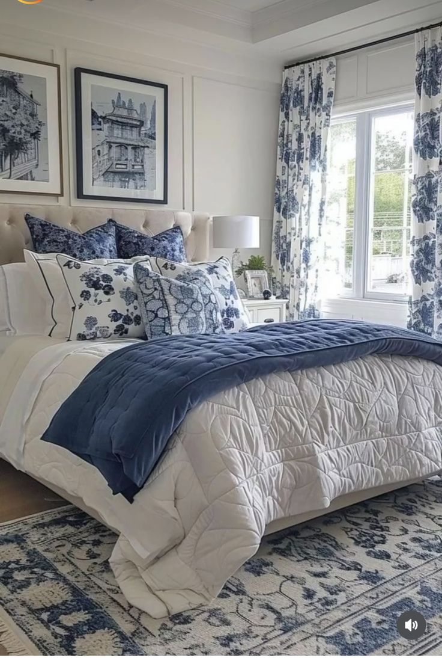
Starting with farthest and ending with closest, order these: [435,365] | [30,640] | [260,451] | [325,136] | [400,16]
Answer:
1. [325,136]
2. [400,16]
3. [435,365]
4. [260,451]
5. [30,640]

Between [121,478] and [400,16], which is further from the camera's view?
[400,16]

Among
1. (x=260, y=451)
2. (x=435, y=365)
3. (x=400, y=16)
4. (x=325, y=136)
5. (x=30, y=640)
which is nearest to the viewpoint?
(x=30, y=640)

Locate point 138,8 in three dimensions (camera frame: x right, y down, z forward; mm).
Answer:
(-545, -2116, 4328)

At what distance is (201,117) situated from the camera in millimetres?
4965

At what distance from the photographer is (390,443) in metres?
2.67

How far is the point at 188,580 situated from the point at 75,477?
0.68 m

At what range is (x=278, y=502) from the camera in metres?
2.24

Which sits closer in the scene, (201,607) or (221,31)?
(201,607)

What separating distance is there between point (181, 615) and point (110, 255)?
2.36m

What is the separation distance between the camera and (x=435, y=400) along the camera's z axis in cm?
289

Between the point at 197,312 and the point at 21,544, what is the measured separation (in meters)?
1.33

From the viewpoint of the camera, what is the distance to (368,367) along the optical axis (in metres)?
2.71

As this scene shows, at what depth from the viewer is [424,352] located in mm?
2904

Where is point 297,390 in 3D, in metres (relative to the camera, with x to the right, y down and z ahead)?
(0.29, 0.23, 2.44)

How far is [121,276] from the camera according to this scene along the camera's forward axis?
3.36 meters

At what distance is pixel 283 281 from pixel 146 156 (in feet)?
5.20

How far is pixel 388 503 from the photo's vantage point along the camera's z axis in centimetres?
283

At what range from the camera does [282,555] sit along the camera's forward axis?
2.34 m

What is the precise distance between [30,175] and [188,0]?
1.65 metres

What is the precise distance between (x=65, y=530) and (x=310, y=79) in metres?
4.06

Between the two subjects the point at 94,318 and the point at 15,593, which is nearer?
the point at 15,593

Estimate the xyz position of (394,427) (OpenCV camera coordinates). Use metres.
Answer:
(0.71, 0.41, 2.69)
